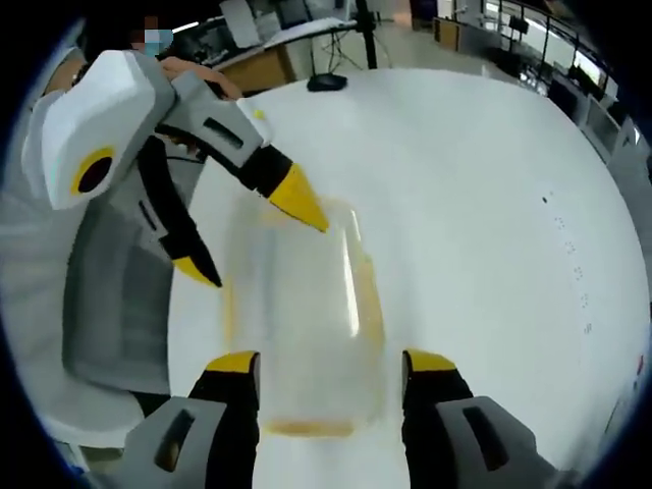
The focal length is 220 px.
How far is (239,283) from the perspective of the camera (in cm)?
23.7

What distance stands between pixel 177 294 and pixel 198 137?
25.6cm

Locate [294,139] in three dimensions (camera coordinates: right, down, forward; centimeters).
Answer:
(-5.9, -18.8, 32.8)

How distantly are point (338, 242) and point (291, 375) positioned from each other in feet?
0.485

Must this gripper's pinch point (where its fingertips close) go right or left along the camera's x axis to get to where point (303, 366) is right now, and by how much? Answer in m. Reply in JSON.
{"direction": "left", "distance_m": 0.037}

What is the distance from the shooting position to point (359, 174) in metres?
0.268

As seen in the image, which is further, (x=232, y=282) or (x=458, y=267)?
(x=232, y=282)

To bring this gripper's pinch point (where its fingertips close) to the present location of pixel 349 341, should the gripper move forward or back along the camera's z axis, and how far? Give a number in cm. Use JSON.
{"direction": "forward", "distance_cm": 6.2}

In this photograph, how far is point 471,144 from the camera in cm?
26.2

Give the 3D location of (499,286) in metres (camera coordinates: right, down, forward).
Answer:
(0.183, 0.040, 0.177)

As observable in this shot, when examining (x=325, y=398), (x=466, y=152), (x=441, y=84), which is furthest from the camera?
(x=441, y=84)

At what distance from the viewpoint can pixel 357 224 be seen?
0.784 ft

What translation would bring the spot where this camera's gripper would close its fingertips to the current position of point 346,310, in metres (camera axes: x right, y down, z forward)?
(0.005, 0.003, 0.075)

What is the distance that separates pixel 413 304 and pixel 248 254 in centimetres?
19.5

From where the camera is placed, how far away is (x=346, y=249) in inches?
9.03

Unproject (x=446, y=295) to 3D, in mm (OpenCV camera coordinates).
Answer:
(116, 45, 188)

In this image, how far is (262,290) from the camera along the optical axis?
0.228 metres

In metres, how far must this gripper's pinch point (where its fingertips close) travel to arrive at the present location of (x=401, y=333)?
0.083

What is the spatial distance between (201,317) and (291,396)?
0.487ft

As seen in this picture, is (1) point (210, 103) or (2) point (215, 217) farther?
(2) point (215, 217)

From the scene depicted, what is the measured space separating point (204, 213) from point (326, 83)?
38.8 centimetres

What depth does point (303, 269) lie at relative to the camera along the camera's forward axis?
9.01 inches

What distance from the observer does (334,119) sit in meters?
0.334

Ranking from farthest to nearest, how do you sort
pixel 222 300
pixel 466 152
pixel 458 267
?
pixel 466 152 → pixel 222 300 → pixel 458 267

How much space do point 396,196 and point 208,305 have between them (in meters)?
0.268

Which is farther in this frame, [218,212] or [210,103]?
[218,212]

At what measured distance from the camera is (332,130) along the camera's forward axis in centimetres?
31.9
